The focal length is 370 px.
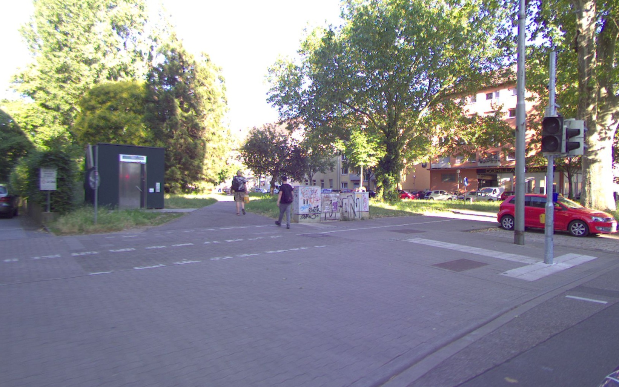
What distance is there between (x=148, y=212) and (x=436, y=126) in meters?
34.5

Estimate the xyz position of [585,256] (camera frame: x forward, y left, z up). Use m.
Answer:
(8.81, -6.59, -1.44)

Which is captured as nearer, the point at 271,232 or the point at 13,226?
the point at 271,232

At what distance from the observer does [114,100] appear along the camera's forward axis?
34047 mm

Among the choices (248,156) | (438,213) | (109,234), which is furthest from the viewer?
(248,156)

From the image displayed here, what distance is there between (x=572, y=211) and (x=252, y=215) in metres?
12.0

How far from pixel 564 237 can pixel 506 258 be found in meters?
5.56

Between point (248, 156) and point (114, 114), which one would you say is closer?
point (114, 114)

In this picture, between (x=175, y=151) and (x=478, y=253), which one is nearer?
(x=478, y=253)

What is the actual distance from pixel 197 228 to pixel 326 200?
228 inches

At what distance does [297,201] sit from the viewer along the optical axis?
49.1 ft

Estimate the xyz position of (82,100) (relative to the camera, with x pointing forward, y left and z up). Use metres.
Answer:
(36.35, 21.80, 8.58)

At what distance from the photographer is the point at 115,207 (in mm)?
14578

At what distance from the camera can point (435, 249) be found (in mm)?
9127

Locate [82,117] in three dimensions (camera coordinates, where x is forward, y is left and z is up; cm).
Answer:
(3504, 2097, 678)

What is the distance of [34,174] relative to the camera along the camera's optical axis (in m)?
15.0

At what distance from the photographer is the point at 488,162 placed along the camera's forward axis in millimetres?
51995

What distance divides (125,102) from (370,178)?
149ft

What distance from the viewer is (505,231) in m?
13.5

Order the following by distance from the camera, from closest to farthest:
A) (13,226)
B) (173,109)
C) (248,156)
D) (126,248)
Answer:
(126,248), (13,226), (173,109), (248,156)

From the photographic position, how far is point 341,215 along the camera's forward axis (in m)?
16.4

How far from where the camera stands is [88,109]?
35.2 metres

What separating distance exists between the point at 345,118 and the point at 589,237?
3835 centimetres
